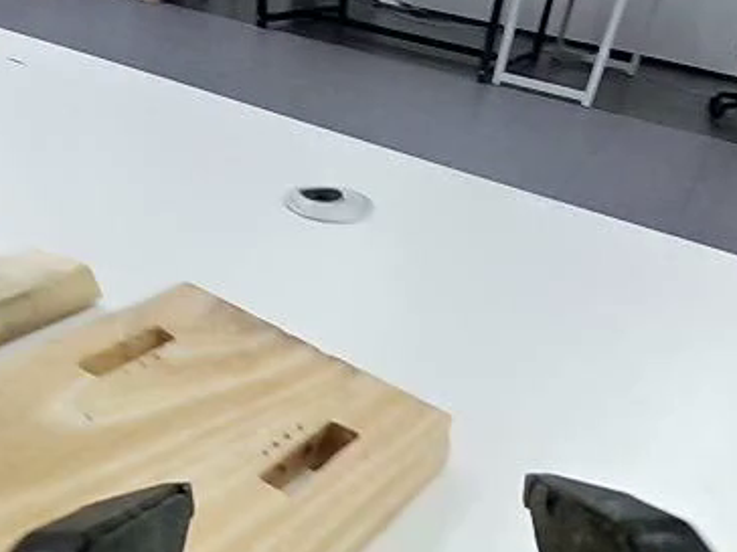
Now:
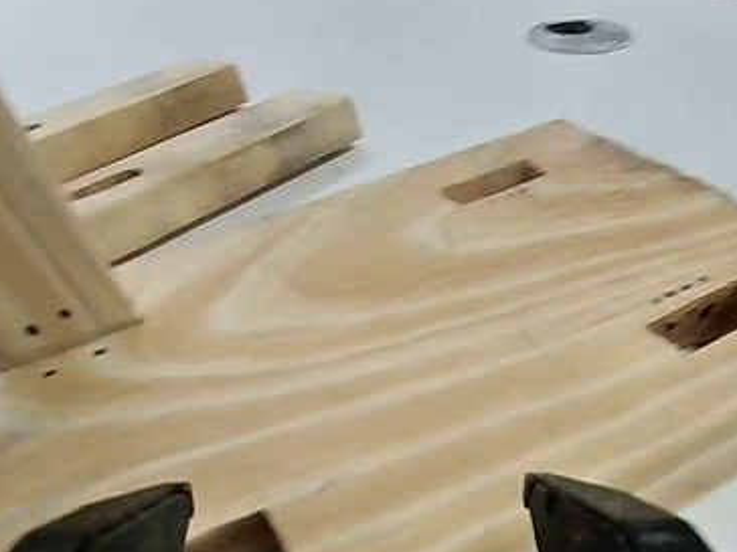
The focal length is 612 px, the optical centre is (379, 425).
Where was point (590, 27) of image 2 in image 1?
[339, 195]
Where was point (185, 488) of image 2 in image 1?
on the gripper
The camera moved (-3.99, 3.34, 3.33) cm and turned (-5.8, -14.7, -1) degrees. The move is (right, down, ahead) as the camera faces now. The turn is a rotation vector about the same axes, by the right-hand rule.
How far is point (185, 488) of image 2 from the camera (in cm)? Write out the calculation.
Match in image 1: it moves with the camera, so can't triangulate
Estimated depth ≈ 9.5 cm
